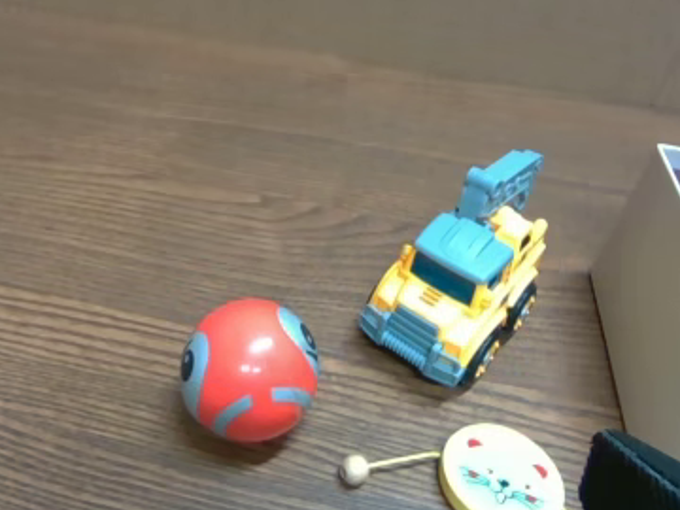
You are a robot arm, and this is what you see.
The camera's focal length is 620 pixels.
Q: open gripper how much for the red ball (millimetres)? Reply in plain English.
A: Probably around 54 mm.
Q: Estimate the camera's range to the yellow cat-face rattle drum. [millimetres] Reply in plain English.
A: Estimated at 255 mm.
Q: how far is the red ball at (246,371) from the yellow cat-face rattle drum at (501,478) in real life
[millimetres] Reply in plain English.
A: ~118 mm
